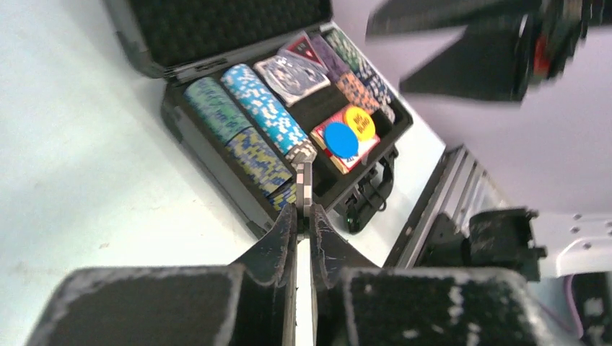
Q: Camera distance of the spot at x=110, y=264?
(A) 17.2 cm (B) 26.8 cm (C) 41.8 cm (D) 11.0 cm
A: (B) 26.8 cm
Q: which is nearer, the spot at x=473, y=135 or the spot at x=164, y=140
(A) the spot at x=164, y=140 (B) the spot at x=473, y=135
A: (A) the spot at x=164, y=140
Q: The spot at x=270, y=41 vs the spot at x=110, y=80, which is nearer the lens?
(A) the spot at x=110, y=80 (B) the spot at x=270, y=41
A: (A) the spot at x=110, y=80
